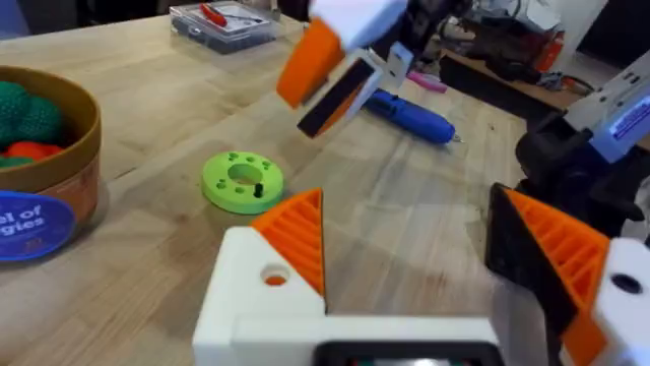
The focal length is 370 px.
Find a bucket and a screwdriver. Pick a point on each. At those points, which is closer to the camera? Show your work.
Bucket: at (48, 187), depth ≈ 24.2 cm
Screwdriver: at (404, 113), depth ≈ 62.7 cm
Depths: 24.2 < 62.7
Closer to the camera: bucket
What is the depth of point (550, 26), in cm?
167.3
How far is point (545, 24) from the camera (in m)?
1.668
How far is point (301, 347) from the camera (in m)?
0.084
